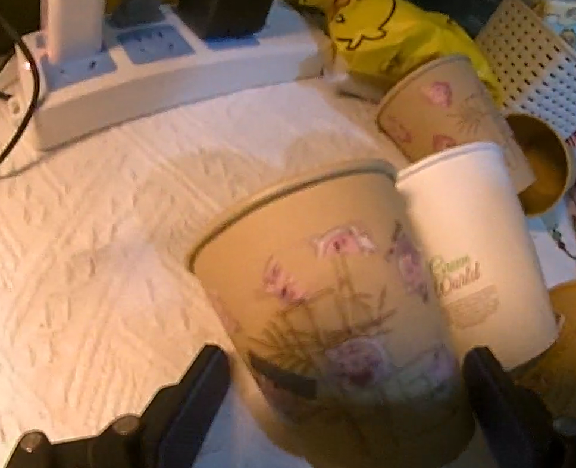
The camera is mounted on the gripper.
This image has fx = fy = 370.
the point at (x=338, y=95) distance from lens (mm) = 222
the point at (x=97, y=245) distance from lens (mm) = 128
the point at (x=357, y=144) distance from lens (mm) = 202
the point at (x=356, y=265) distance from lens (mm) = 83
